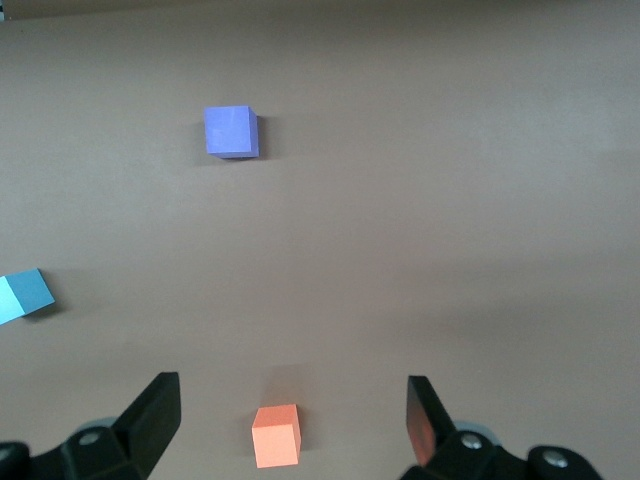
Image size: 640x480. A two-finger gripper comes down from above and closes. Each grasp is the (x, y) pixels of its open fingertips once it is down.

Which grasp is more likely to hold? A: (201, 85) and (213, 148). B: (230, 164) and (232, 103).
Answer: B

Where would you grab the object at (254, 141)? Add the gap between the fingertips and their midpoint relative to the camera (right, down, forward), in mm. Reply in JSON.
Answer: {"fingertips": [[204, 135], [262, 132]], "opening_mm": 82, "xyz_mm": [-124, -150, 538]}

